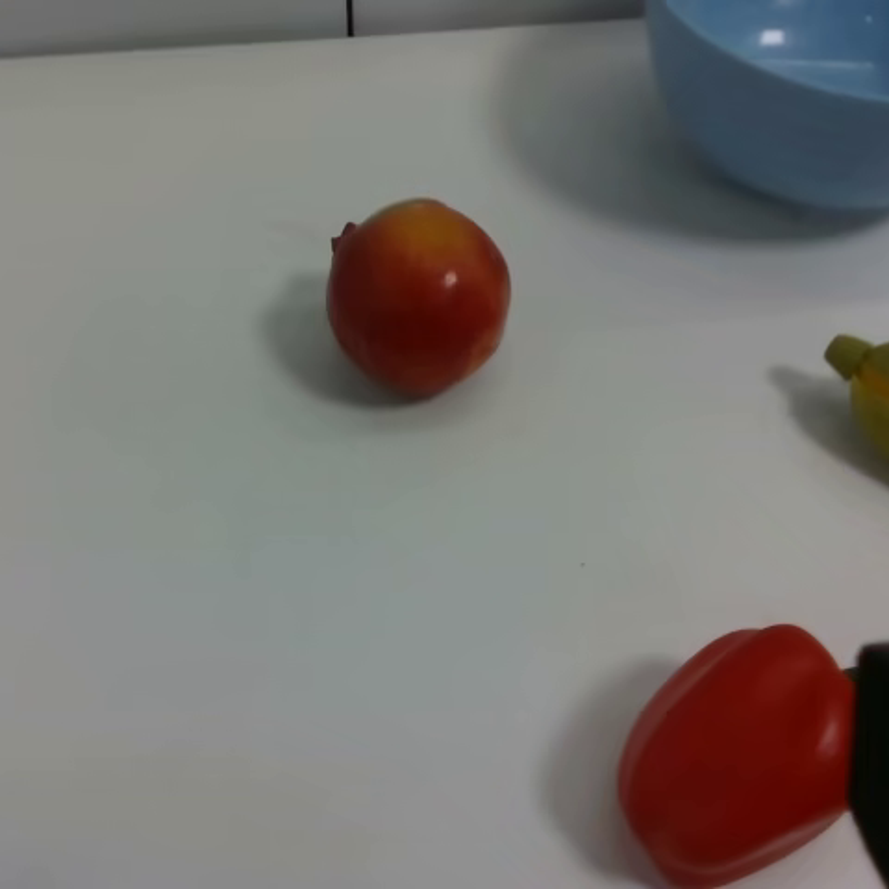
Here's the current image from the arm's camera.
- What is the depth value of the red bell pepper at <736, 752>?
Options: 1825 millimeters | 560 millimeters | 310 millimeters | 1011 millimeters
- 310 millimeters
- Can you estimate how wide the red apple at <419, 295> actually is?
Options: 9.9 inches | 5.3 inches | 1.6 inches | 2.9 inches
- 2.9 inches
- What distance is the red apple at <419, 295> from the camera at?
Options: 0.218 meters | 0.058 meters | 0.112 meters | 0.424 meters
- 0.424 meters
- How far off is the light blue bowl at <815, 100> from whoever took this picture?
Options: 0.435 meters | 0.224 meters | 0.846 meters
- 0.435 meters
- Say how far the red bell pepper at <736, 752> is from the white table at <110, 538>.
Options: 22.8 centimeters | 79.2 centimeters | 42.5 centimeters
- 22.8 centimeters
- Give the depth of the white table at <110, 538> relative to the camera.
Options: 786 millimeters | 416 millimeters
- 416 millimeters
